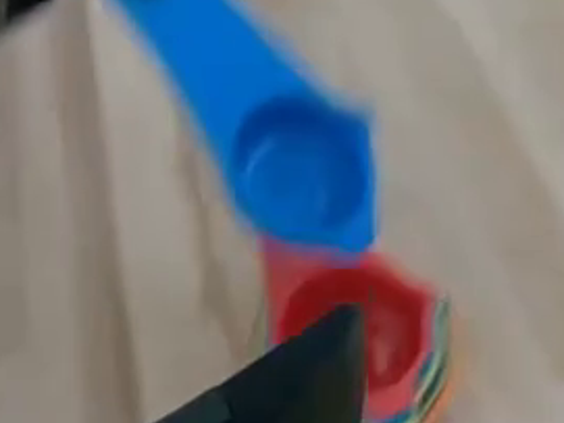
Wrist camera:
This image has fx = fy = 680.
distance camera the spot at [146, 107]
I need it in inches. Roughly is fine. 17 in.
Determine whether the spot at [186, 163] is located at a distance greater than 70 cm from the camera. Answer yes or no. No.
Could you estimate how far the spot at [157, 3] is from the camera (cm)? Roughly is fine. 22 cm.
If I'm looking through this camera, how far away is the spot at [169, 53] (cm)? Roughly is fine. 22 cm.
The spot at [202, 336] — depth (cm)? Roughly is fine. 34 cm.
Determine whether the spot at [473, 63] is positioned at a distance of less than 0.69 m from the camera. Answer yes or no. Yes.
